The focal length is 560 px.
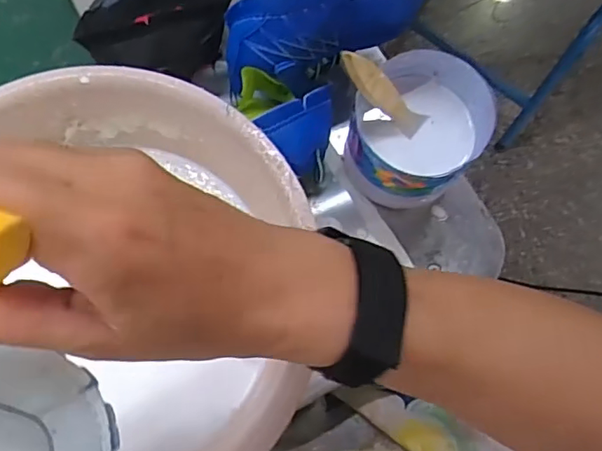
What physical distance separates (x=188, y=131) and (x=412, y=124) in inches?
7.28

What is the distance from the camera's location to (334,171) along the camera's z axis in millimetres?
515

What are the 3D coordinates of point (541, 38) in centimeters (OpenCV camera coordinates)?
(62.4, -48.8, 148.5)

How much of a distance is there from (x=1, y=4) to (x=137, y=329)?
0.56 m

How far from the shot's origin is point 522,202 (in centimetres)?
133.8

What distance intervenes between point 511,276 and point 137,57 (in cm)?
113.4

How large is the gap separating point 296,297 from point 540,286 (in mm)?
1236

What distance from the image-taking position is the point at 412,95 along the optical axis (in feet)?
1.59

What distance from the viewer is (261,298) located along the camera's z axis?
20.4 centimetres

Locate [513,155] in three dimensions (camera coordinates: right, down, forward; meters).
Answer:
(0.514, -0.171, 1.382)

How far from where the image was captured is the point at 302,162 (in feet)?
1.53

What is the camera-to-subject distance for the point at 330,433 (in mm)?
517

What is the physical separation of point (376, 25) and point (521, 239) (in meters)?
1.00

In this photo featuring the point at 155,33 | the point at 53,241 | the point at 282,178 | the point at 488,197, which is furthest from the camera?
the point at 488,197

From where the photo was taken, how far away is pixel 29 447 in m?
0.27

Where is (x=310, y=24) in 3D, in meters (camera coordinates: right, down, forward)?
(0.007, -0.153, 0.424)

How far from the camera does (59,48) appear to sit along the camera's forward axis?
0.57 m

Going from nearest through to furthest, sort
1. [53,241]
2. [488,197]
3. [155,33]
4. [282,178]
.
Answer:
1. [53,241]
2. [282,178]
3. [155,33]
4. [488,197]

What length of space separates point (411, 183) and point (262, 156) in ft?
0.41

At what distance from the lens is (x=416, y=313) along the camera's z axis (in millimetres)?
233

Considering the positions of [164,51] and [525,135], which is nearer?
[164,51]

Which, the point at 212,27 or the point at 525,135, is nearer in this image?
the point at 212,27
